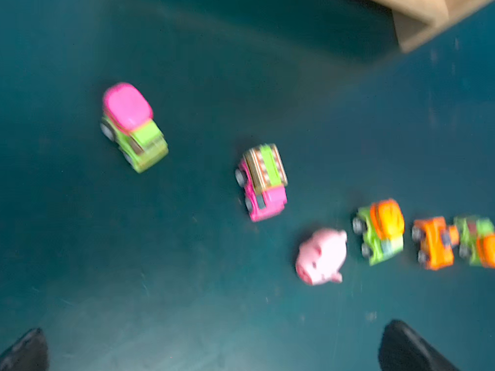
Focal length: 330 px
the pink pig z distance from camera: 10.5 inches
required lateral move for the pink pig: right
